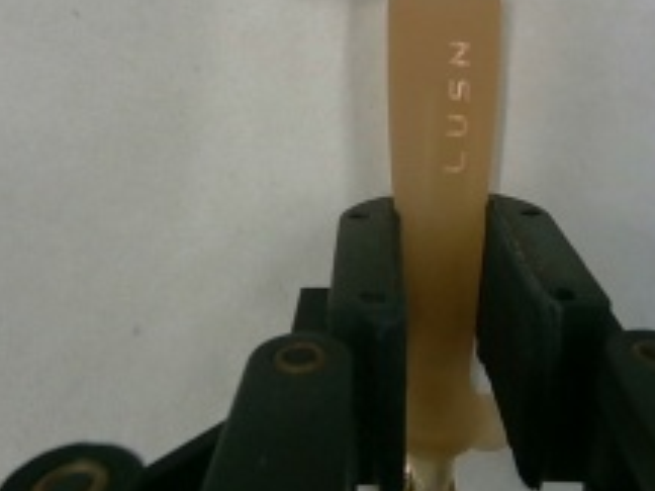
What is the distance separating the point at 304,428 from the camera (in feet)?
0.20

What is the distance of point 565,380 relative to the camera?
70mm

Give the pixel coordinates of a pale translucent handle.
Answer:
(447, 101)

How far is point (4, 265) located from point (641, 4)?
0.12m

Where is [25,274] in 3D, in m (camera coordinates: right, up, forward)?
(-0.051, -0.005, 0.117)

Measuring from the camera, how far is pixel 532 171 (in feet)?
0.36

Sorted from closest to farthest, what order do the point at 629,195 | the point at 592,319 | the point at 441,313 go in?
1. the point at 592,319
2. the point at 441,313
3. the point at 629,195

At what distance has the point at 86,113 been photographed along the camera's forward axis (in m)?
0.12

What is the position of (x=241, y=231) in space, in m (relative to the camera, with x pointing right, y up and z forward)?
(-0.014, 0.002, 0.114)

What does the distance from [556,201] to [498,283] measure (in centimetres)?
3.6

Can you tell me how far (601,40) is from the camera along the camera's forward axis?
0.361 feet

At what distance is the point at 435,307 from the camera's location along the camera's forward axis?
3.47 inches

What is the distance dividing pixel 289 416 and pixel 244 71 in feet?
0.23

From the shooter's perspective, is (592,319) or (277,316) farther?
(277,316)

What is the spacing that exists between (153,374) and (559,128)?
0.265ft

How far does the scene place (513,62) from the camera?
0.365 feet

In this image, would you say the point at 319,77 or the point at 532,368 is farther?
the point at 319,77

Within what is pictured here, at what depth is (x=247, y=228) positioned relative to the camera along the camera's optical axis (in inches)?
4.49
